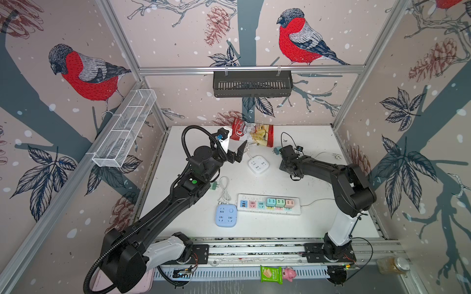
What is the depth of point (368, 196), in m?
0.505
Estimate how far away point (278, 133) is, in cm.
119.3
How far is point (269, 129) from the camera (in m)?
1.175
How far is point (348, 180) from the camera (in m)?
0.558
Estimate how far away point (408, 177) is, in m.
0.704
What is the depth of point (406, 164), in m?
0.711
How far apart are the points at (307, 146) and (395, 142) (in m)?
0.434
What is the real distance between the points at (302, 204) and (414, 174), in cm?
45.1
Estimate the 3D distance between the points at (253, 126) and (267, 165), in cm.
30.4
